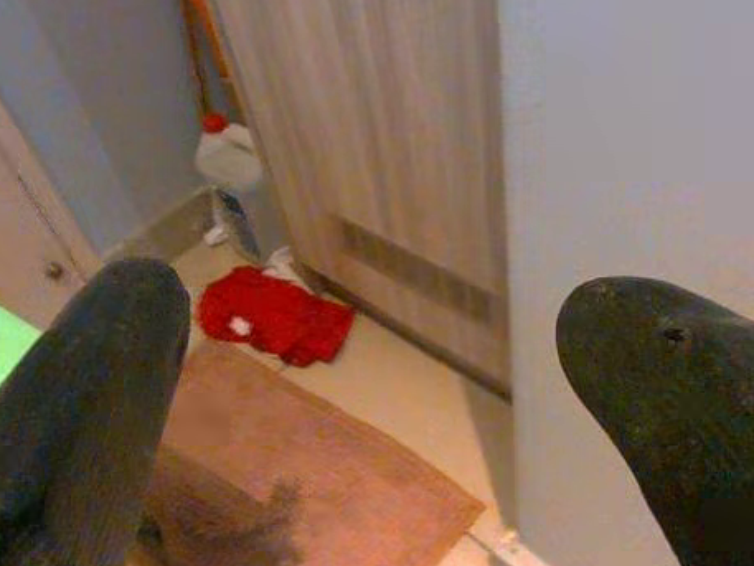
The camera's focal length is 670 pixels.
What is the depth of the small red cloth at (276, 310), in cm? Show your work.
True size ≈ 12.1 cm
Endpoints: (262, 351), (286, 282)
Size in pixels = √((286 − 262)² + (351 − 282)²) = 73 px
Distance from the camera = focal length × true size / size in pixels = 670 × 12.1 / 73 = 111.1 cm
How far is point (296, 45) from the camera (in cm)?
70.8
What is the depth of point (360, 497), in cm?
82.7
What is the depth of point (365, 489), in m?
0.83
